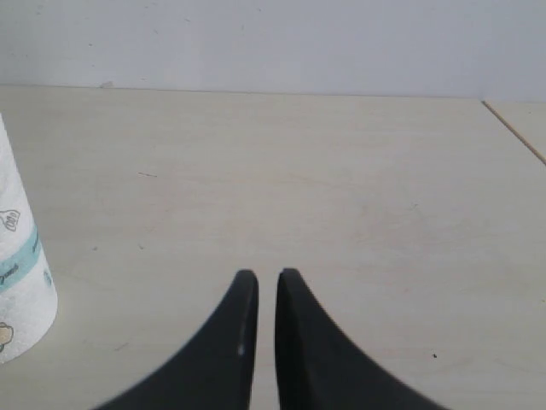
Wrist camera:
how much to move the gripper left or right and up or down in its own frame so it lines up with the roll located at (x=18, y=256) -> 6.0 inches left and 2.3 inches down.
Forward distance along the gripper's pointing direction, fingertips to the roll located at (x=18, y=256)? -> 5.1 inches.
